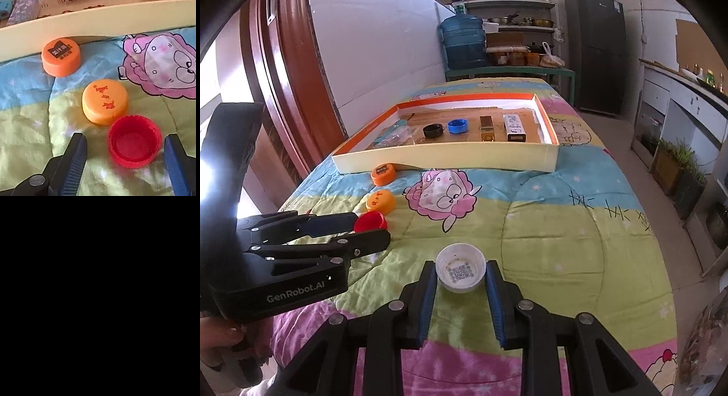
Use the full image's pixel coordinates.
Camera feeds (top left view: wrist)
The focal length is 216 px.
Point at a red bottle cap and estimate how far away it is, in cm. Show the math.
Pixel: (135, 146)
Edge pixels: (134, 115), (134, 169)
Size in pixels = 169 − 115 = 54 px
Physical size ≈ 3.1 cm
Distance = focal length × physical size / size in pixels = 216 × 3.1 / 54 = 12.4 cm
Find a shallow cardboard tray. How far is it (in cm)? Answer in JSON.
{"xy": [97, 26], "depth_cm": 16.7}
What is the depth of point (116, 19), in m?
0.168
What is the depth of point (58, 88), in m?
0.149
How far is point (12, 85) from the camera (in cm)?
14.7
